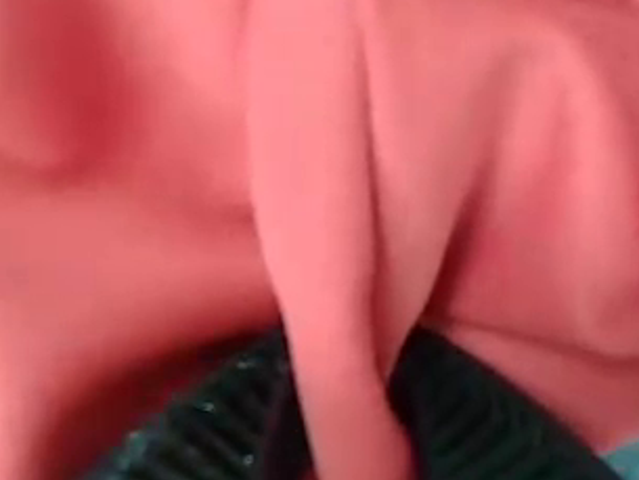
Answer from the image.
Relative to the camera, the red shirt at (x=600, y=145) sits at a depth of 11.2 centimetres.
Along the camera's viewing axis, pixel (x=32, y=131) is 12.1 centimetres out.
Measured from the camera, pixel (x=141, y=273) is 12.5 centimetres away.
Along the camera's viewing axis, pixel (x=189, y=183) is 12.4 centimetres out.
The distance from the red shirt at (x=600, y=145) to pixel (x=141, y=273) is 6.0 centimetres.
